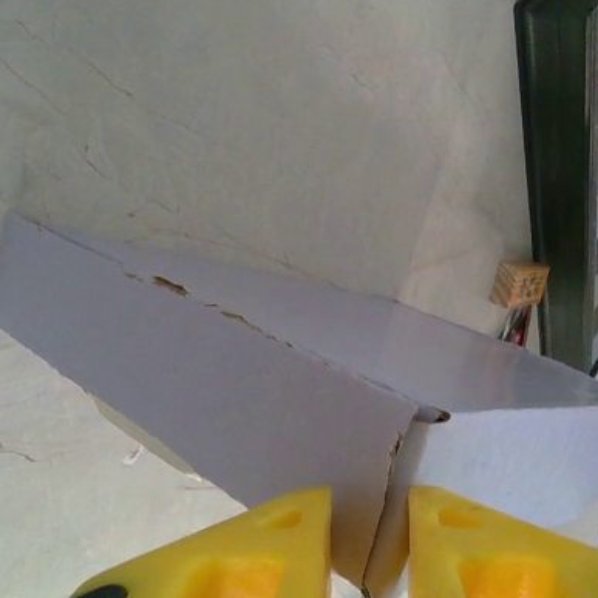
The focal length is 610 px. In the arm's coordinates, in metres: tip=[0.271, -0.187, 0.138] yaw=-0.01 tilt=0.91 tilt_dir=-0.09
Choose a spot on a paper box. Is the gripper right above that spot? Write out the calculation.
Paper box: at (280, 382)
Spot straight below the gripper: (254, 449)
Offset right in the image ≈ 0.007 m
Offset up in the image ≈ 0.010 m
Image right, in the arm's axes = (cos(yaw), sin(yaw)) = (cos(-0.01), sin(-0.01)) = (1.000, -0.010)
Image up, in the arm's axes = (-sin(yaw), cos(yaw)) = (0.010, 1.000)
Move = offset right × image right + offset up × image up = 0.007 × (1.000, -0.010) + 0.010 × (0.010, 1.000) = (0.007, 0.010) m
Goal = tip + move = (0.271, -0.187) + (0.007, 0.010) = (0.278, -0.177) m
Distance to move = √(0.007² + 0.010²) = 0.012 m
Lined up (within 0.02 m)? 0.012 < 0.02, so yes
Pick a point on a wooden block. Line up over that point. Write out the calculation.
Wooden block: at (519, 282)
Spot straight below the gripper: (254, 449)
Offset right in the image ≈ 0.301 m
Offset up in the image ≈ -0.123 m (as if seen from straight overhead; perspective puts the point's pixel above the landing spot)
Image right, in the arm's axes = (cos(yaw), sin(yaw)) = (cos(-0.01), sin(-0.01)) = (1.000, -0.010)
Image up, in the arm's axes = (-sin(yaw), cos(yaw)) = (0.010, 1.000)
Move = offset right × image right + offset up × image up = 0.301 × (1.000, -0.010) + (-0.123) × (0.010, 1.000) = (0.300, -0.126) m
Goal = tip + move = (0.271, -0.187) + (0.300, -0.126) = (0.571, -0.313) m
Distance to move = √(0.300² + (-0.126)²) = 0.325 m
Lined up to begin with (within 0.02 m)? 0.325 ≥ 0.02, so no
